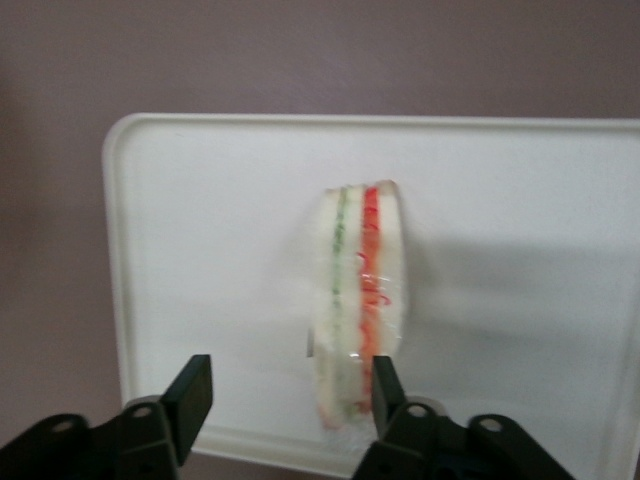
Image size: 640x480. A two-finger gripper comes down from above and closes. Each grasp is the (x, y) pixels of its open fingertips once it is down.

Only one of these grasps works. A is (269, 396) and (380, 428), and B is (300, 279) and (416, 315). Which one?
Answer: B

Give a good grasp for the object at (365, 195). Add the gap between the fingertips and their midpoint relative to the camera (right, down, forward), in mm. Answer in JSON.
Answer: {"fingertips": [[299, 309], [422, 306]], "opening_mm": 75, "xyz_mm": [22, 38, 235]}

